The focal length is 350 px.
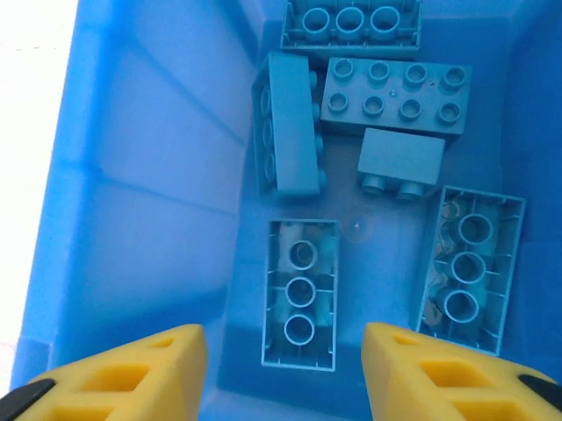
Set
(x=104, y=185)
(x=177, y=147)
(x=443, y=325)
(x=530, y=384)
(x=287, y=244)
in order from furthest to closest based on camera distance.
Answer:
(x=287, y=244) → (x=443, y=325) → (x=177, y=147) → (x=104, y=185) → (x=530, y=384)

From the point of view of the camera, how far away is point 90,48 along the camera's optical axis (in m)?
0.084

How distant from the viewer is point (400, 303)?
0.164 m

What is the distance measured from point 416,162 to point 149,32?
0.351ft

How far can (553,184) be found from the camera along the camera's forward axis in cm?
11.8

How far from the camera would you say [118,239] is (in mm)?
96

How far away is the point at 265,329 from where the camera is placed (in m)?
0.159

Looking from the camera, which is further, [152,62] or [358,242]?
[358,242]

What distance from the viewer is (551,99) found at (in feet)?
0.412

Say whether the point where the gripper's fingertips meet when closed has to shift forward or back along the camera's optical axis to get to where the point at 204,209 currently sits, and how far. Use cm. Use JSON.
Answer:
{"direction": "forward", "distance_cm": 5.5}

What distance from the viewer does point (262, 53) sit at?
0.186 metres

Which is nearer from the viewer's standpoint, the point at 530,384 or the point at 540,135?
the point at 530,384

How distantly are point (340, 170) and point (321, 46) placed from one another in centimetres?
5.9

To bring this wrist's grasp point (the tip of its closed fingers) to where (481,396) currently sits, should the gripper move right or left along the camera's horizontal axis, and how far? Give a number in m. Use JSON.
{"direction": "right", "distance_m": 0.033}

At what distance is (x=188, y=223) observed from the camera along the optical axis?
13.5cm

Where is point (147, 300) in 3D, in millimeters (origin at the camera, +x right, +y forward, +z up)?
(-42, 113, -29)

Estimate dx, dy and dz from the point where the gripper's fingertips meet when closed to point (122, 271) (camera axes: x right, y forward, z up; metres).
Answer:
(-0.046, 0.006, 0.018)

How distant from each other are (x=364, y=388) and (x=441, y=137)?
12.3cm

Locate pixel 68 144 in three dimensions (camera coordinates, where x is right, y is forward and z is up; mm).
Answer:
(-50, 82, 16)

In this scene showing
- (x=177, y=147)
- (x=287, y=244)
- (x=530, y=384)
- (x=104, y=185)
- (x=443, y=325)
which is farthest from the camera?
(x=287, y=244)

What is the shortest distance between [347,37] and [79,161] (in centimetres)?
13.2

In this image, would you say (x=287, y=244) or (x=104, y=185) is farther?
(x=287, y=244)

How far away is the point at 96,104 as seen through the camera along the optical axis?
8.4cm

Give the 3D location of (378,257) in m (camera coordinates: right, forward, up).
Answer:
(0.050, 0.169, -0.022)

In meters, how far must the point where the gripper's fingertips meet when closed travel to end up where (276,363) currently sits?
0.073

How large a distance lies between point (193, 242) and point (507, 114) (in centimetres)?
15.2

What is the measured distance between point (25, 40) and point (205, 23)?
18.0 cm
